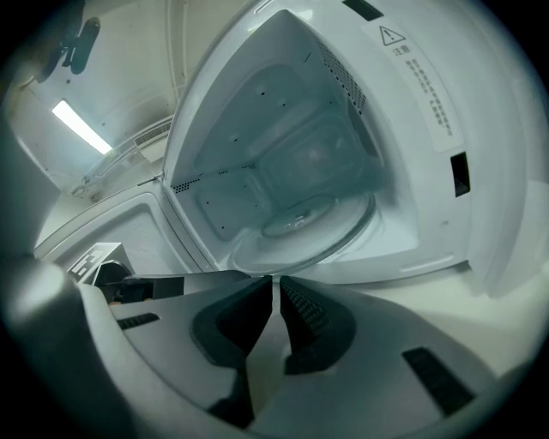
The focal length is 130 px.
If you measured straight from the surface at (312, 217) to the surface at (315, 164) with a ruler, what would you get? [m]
0.164
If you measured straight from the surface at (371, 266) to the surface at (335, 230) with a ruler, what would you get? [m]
0.055
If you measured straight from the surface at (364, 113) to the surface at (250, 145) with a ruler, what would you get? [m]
0.255
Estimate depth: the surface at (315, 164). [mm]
298
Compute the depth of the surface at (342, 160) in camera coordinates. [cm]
25.9
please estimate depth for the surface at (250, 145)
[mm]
277
